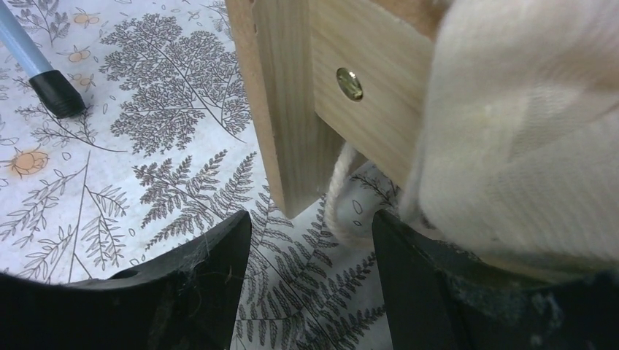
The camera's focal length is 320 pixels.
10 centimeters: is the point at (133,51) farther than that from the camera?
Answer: Yes
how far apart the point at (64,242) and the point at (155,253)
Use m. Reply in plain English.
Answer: Straight-line distance, the point at (64,242) to the point at (155,253): 0.049 meters.
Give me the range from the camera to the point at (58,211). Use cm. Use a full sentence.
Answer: The point at (58,211) is at a depth of 16.9 centimeters.
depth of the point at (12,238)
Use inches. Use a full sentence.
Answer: The point at (12,238) has a depth from the camera of 6.4 inches.
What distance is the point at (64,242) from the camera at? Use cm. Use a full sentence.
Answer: In camera coordinates, the point at (64,242) has a depth of 16.0 centimeters.
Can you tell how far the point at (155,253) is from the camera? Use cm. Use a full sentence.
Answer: The point at (155,253) has a depth from the camera of 15.8 centimeters.
